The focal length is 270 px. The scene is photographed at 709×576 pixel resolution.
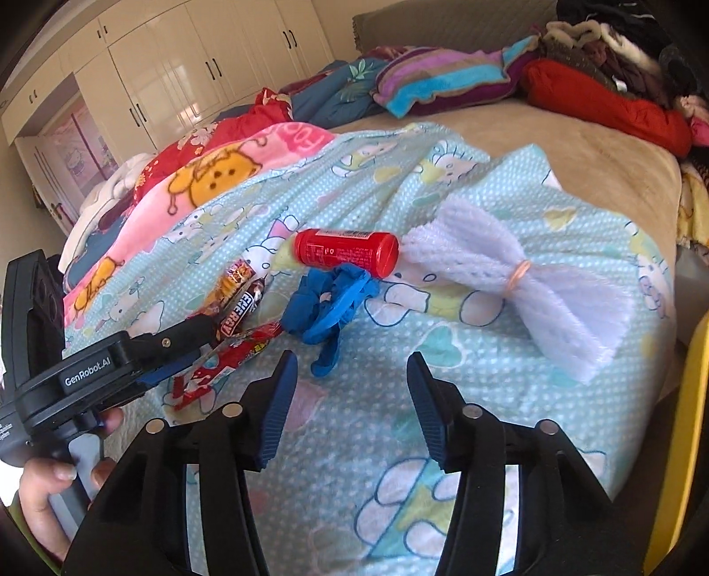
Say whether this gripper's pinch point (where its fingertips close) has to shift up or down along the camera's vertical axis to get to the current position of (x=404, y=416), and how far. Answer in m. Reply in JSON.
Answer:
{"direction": "down", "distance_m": 0.025}

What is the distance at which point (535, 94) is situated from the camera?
0.417 metres

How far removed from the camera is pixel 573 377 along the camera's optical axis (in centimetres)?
9.1

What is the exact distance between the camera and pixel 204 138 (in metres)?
0.590

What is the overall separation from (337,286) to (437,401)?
9.7 cm

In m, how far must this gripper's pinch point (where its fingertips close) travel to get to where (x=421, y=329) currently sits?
0.049

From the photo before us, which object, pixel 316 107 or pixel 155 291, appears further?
pixel 316 107

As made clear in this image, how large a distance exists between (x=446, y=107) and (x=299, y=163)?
1.231 feet

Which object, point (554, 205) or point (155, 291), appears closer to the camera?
point (554, 205)

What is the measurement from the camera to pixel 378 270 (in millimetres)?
186

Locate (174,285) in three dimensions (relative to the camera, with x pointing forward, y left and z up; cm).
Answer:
(29.4, 22.7, 0.8)

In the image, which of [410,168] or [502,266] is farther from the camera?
[410,168]

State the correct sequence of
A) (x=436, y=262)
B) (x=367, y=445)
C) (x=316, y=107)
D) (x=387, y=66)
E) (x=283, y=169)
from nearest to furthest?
(x=367, y=445) < (x=436, y=262) < (x=283, y=169) < (x=387, y=66) < (x=316, y=107)

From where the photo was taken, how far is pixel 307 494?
0.353 ft

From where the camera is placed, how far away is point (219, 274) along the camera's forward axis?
10.67 inches

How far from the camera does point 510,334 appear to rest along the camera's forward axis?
0.457 feet

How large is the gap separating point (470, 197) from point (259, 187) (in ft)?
1.090

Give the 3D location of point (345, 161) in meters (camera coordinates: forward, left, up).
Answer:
(0.344, 0.010, 0.178)

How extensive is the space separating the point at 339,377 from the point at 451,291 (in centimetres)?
9.1

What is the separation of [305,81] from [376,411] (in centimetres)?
134.9

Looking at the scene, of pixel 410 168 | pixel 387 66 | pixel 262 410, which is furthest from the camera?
pixel 387 66

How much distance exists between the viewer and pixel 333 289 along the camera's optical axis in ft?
0.548

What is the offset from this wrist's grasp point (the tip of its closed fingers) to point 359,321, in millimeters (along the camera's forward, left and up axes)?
(44, -3, 17)

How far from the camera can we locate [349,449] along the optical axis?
0.118m

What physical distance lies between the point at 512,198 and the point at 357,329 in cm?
17.7

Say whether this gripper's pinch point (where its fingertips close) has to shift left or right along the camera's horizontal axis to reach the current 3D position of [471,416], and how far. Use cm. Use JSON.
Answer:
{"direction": "right", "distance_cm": 3.6}

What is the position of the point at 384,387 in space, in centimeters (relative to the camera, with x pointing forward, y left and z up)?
(13.7, -1.7, -5.1)
